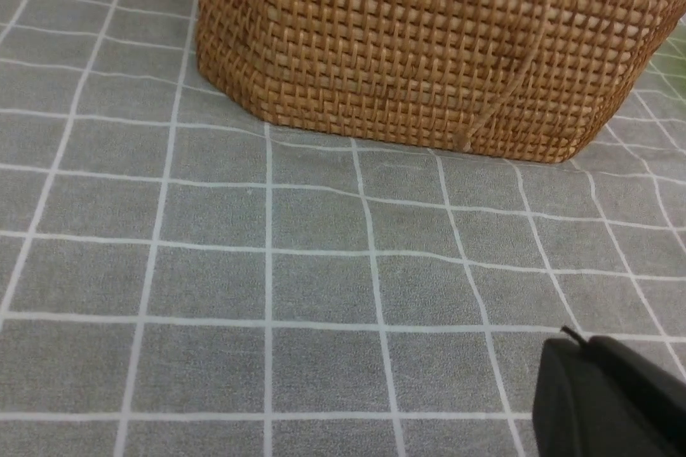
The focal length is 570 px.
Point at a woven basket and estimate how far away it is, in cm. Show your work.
Pixel: (428, 70)
Edge pixels: (209, 81), (635, 81)
Size in the image = 635 − 209 = 426 px
Physical size ≈ 24.5 cm
Distance = focal length × physical size / size in the image = 570 × 24.5 / 426 = 32.8 cm
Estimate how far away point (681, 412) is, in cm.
8.9
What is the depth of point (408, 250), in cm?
28.7
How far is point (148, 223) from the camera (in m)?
0.26
